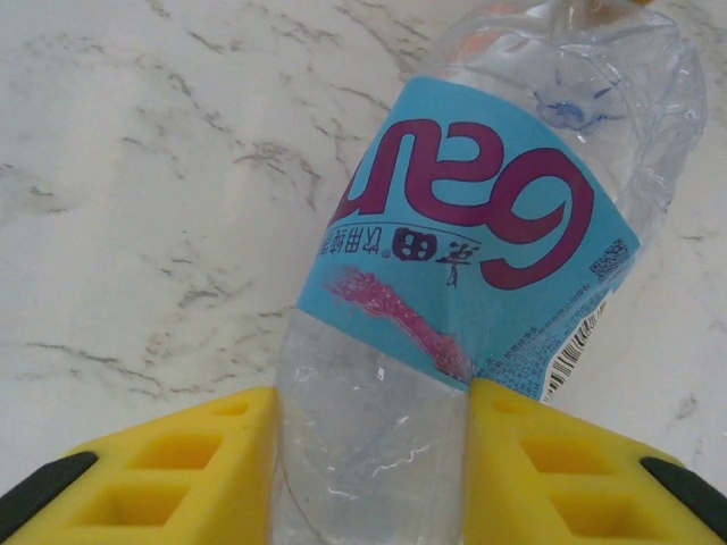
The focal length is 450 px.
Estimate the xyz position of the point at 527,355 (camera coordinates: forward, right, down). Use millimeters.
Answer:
(94, 35, 18)

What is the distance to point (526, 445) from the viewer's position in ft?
0.230

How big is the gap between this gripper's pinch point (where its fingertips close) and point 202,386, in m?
0.051

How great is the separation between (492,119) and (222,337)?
8.8cm

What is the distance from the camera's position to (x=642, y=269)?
0.173 metres

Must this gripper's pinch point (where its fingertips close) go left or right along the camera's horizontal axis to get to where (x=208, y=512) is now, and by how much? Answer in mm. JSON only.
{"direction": "left", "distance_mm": 20}

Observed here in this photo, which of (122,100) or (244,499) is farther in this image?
(122,100)

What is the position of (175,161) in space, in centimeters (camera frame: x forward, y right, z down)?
(11.6, -4.9, -2.9)

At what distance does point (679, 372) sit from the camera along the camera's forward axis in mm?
182

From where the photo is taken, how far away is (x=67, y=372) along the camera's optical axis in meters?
0.109

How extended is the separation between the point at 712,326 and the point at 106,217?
0.231 m

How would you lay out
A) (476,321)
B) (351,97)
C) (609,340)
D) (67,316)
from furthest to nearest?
(609,340) > (351,97) > (67,316) > (476,321)

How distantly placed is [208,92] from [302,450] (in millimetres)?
94

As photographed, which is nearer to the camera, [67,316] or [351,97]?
[67,316]

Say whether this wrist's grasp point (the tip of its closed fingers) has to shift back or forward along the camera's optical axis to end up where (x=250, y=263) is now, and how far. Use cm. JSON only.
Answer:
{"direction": "forward", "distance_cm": 2.8}

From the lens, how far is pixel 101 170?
4.35 inches

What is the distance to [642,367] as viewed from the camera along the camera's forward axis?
175 millimetres

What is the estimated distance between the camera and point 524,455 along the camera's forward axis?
6.5 centimetres

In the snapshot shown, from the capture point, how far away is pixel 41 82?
0.347 feet

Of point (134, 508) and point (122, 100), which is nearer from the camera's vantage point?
point (134, 508)

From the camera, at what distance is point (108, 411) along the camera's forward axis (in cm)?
11.2

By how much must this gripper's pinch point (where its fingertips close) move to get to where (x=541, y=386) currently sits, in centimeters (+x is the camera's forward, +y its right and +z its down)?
(0.7, 4.1, -0.3)

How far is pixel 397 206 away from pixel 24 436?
0.106m

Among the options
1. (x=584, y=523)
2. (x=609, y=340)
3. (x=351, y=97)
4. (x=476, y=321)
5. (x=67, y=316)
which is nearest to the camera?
(x=584, y=523)

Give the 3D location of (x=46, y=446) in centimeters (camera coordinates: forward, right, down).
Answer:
(10.8, -7.8, 4.3)

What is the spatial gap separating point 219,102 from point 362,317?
0.255 ft

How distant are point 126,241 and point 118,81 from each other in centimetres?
4.0
